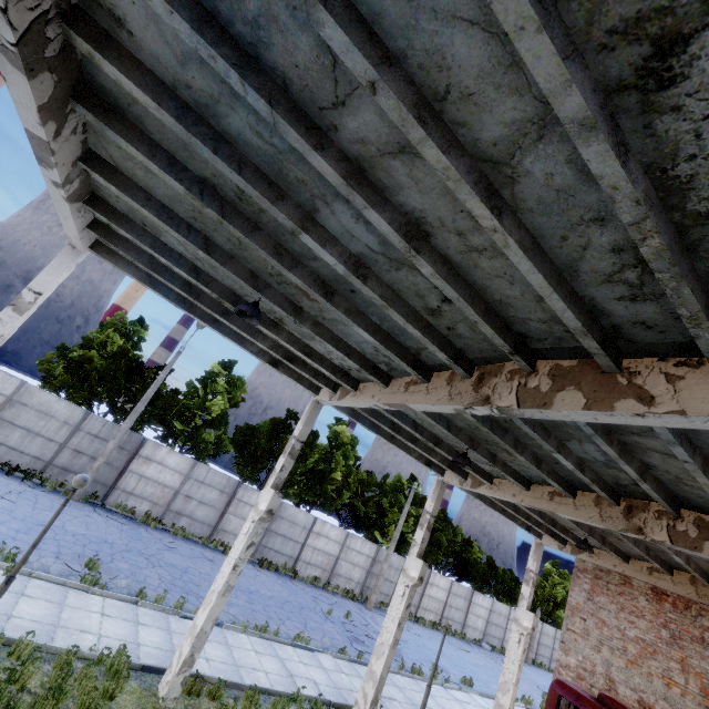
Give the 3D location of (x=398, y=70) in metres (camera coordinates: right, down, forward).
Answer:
(0.34, -2.19, 2.73)

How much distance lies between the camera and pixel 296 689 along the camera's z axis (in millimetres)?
10883

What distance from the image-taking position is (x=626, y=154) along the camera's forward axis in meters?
2.43

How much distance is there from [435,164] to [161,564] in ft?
59.1

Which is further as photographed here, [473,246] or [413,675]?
[413,675]

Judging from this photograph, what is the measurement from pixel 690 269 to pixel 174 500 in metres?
23.2

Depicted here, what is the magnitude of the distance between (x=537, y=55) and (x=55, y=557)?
16404mm

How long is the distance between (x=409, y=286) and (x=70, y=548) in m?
15.1

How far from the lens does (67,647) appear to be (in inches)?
309

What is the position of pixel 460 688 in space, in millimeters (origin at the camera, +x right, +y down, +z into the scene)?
(5302, 16739, 17766)

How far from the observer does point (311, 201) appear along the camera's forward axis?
4551 millimetres

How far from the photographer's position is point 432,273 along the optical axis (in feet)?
14.3

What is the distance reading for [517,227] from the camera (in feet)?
11.2

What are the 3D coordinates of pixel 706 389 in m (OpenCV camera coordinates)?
(3.54, 0.35, 3.57)

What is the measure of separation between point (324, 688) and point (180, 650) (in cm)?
606

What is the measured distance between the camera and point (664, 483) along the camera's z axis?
727 centimetres

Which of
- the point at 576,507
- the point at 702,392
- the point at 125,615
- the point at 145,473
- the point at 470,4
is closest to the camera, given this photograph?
the point at 470,4

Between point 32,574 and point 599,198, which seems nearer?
point 599,198

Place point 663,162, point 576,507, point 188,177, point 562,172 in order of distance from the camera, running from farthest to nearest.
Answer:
point 576,507 → point 188,177 → point 562,172 → point 663,162

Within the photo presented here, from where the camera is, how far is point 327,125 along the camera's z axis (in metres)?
3.58

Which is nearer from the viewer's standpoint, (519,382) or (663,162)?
(663,162)

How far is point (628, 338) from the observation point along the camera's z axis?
4.14 m

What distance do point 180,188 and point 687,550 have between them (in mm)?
11567
